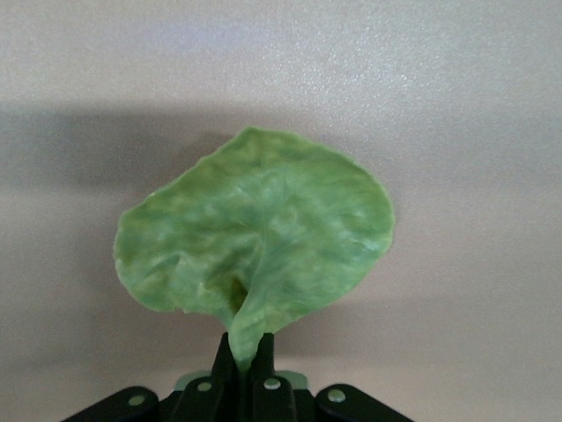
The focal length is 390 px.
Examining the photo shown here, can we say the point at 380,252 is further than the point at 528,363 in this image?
No

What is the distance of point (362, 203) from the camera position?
0.462 feet

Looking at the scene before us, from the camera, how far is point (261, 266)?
139mm

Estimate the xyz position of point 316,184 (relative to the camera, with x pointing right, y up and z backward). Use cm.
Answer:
(1.2, 0.9, -13.7)

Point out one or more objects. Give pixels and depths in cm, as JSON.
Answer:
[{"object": "leaf", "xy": [256, 251], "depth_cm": 14.0}]

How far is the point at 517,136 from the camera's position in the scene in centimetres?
15.7

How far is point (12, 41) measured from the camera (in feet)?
0.44

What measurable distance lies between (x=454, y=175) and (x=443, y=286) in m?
0.05

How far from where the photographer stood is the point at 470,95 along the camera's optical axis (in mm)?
151

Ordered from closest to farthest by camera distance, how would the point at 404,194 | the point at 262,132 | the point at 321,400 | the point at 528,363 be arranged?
the point at 321,400, the point at 262,132, the point at 404,194, the point at 528,363

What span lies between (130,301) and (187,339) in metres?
0.03

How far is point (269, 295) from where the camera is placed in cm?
14.0

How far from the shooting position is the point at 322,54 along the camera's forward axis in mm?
143

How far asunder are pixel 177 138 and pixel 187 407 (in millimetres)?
93

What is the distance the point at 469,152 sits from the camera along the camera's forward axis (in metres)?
0.16

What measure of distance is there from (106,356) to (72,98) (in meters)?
0.11

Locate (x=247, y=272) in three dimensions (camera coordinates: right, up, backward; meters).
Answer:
(-0.012, -0.022, -0.140)

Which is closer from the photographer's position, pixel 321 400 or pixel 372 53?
pixel 321 400
